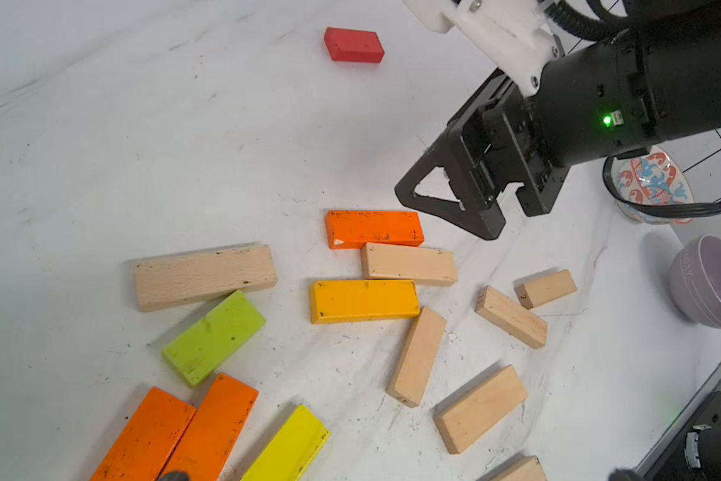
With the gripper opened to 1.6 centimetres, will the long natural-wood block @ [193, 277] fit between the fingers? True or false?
False
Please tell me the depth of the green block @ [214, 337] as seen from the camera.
Somewhere near 28 centimetres.
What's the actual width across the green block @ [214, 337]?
I'd put it at 3 centimetres.
